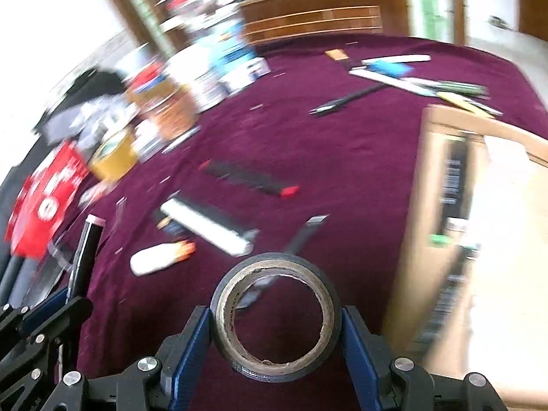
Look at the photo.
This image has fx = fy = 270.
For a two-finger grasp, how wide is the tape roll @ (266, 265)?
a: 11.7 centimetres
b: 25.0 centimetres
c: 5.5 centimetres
c
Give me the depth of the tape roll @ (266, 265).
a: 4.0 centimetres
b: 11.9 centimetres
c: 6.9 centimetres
b
